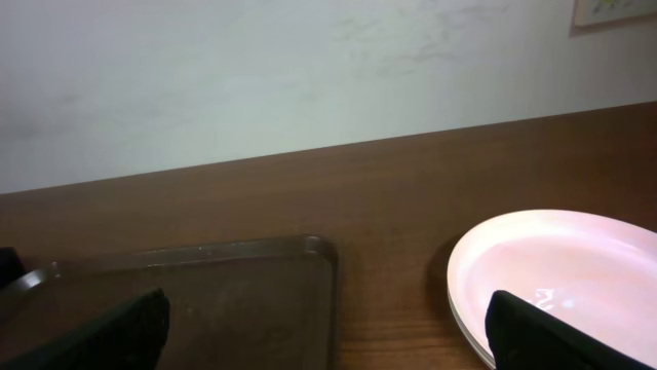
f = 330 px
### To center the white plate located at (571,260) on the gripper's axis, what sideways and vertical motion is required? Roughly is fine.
right by 22 cm and down by 11 cm

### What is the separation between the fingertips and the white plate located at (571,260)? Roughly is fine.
~30 cm

